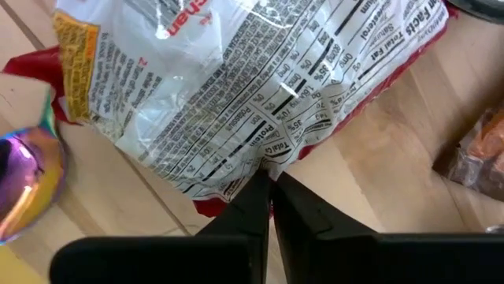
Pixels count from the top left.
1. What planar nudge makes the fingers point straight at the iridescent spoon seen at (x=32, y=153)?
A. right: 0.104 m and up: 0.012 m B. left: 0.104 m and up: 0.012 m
B
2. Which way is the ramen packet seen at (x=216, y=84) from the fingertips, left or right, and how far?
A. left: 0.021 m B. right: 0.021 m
A
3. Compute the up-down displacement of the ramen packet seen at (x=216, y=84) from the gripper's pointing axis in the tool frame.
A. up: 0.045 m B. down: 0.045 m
A
